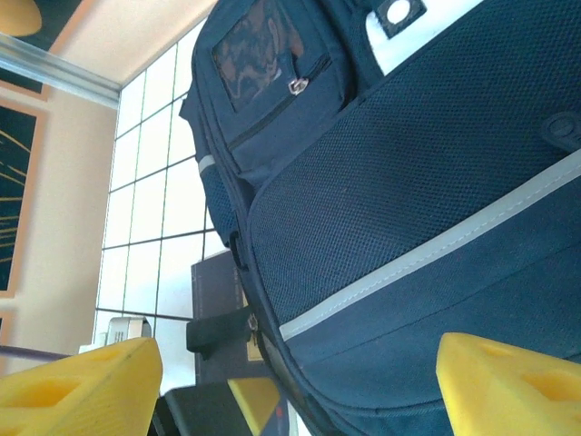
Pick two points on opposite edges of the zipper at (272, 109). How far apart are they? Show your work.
Real size ~ 10.0 cm
Edges: (234, 148), (328, 55)
Size in pixels = sqrt((328 - 234)**2 + (148 - 55)**2) = 132 px
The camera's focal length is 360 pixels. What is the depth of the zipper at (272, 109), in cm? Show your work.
Distance from the camera = focal length * real size / size in pixels = 360 * 10.0 / 132 = 27.3 cm
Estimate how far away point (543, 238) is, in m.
0.134
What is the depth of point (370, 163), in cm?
19.3
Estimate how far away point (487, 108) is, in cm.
15.7
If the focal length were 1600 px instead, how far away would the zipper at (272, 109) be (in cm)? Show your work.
Distance from the camera = focal length * real size / size in pixels = 1600 * 10.0 / 132 = 121.2 cm
